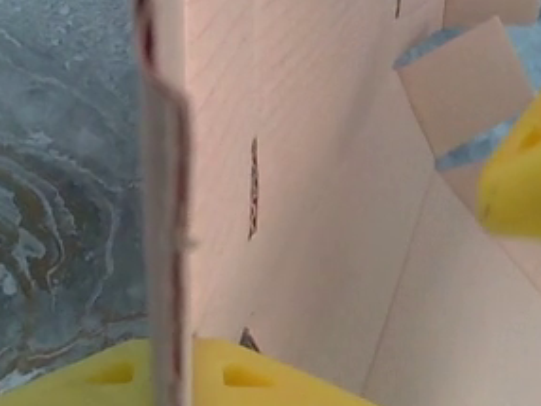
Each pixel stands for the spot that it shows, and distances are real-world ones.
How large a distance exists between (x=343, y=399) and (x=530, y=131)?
9.4 cm

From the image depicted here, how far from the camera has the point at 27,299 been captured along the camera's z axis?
0.174 m

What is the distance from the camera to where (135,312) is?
19.0 cm

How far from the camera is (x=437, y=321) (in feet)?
0.808

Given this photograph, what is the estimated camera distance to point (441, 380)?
234mm

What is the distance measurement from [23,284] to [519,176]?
4.40 inches

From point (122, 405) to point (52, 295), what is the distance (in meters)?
0.111

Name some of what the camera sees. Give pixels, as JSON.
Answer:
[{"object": "card", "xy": [328, 31]}]

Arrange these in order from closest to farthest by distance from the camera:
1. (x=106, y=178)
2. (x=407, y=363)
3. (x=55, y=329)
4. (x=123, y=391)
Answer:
(x=123, y=391), (x=55, y=329), (x=106, y=178), (x=407, y=363)

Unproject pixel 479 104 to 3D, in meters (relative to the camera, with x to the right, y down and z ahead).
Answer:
(0.076, -0.037, 0.282)

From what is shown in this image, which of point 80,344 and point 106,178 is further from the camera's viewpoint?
point 106,178

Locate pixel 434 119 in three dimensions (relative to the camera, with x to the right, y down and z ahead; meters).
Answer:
(0.059, -0.031, 0.281)

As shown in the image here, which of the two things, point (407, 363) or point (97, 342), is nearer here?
point (97, 342)

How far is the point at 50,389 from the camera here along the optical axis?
0.250 feet

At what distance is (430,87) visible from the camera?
0.905 feet

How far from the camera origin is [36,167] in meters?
0.190

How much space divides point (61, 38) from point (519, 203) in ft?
0.442

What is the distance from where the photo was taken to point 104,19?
227mm
